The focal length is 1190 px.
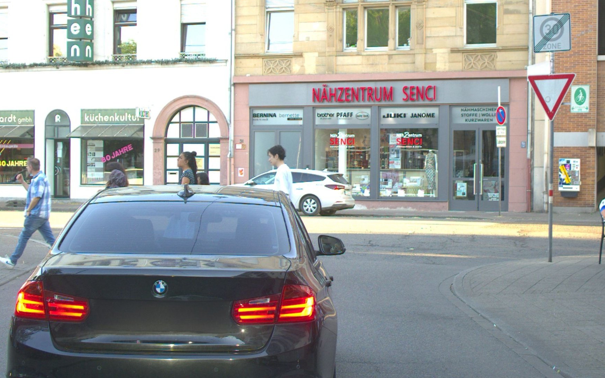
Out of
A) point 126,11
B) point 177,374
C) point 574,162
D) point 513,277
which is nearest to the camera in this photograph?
point 177,374

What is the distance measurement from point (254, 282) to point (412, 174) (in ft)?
118

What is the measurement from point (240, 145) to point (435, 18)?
826 cm

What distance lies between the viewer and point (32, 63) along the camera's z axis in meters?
45.7

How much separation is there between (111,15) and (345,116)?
10058 mm

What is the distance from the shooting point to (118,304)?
19.2ft

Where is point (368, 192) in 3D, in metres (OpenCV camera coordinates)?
(2.28, 0.13, 41.13)

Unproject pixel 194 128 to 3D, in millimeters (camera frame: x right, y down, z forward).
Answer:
(-3939, -2187, 43521)

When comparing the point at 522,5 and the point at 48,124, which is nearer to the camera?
the point at 522,5

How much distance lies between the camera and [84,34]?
43.8 metres

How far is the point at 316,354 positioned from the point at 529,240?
18901 millimetres

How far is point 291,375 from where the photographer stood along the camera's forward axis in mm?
5857

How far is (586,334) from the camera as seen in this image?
37.7 ft

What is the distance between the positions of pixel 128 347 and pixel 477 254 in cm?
1566

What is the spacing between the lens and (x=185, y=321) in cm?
582

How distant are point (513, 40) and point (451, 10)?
2.34 meters

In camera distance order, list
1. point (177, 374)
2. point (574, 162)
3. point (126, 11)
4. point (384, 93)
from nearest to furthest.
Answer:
point (177, 374) → point (574, 162) → point (384, 93) → point (126, 11)

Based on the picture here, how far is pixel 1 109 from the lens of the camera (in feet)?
152

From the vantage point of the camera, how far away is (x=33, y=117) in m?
45.9

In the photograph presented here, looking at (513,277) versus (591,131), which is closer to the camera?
(513,277)

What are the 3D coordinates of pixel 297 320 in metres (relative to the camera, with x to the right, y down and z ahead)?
(-0.03, 0.66, 6.01)

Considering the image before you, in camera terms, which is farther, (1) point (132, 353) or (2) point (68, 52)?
(2) point (68, 52)

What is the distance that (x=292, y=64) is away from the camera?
137ft
